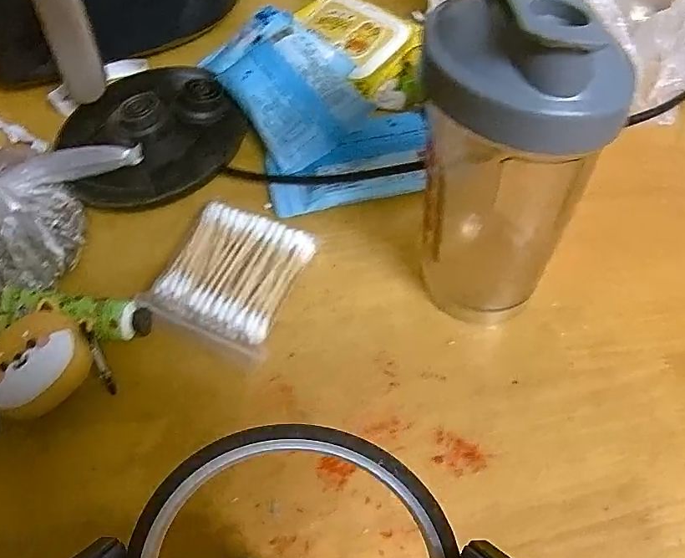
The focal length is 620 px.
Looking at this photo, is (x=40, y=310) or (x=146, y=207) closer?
(x=40, y=310)

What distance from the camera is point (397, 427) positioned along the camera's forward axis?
0.327 meters

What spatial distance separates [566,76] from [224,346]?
0.230m

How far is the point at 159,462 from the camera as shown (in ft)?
1.043

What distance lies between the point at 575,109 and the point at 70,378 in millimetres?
279

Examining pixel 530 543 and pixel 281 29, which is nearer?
pixel 530 543

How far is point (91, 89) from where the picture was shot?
0.441 m

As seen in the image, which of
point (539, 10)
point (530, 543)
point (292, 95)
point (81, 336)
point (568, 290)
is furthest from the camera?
point (292, 95)

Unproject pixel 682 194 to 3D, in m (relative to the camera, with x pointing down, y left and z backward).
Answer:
(-0.073, -0.251, -0.416)

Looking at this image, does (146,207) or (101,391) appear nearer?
(101,391)

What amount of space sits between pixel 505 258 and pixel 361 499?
0.142 m

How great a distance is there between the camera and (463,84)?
0.224m

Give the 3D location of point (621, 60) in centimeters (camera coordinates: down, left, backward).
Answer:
(-9.3, -11.3, -22.8)

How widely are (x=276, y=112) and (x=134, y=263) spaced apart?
139 mm

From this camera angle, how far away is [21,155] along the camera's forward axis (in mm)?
400

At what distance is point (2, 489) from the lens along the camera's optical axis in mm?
309

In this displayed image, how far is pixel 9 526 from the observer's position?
0.972 ft

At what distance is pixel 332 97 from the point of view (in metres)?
0.406

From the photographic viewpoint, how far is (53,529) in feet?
0.971

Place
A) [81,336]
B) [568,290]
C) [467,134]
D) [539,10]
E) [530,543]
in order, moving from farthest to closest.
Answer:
[568,290] → [81,336] → [530,543] → [467,134] → [539,10]

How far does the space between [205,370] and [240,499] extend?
79 millimetres

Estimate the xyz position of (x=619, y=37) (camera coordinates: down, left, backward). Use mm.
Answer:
(-167, -183, -367)

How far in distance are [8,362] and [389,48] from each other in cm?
33.0
